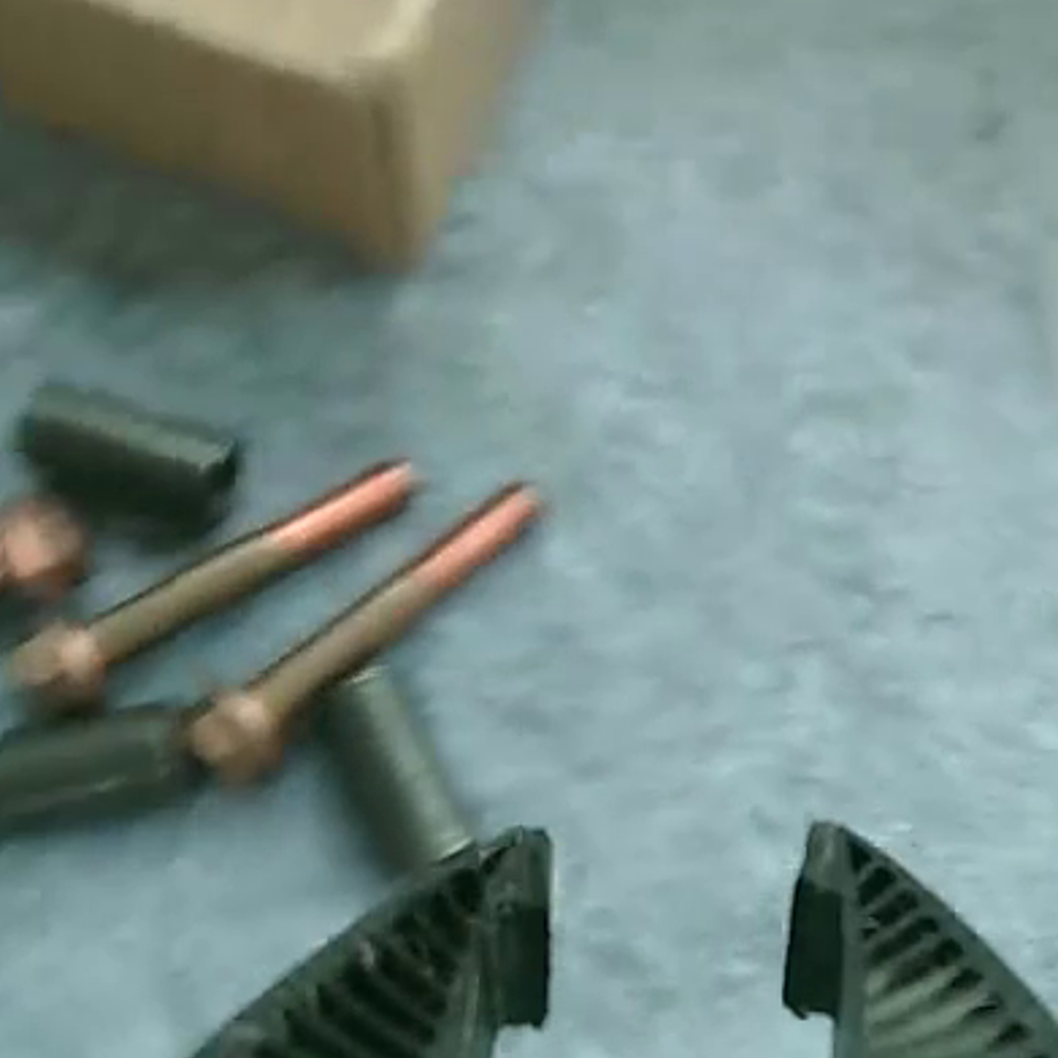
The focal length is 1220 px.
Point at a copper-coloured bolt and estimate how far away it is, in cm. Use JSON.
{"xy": [239, 731], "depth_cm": 20.3}
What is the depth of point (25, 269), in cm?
23.0
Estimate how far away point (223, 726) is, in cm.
20.1
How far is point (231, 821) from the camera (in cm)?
21.1
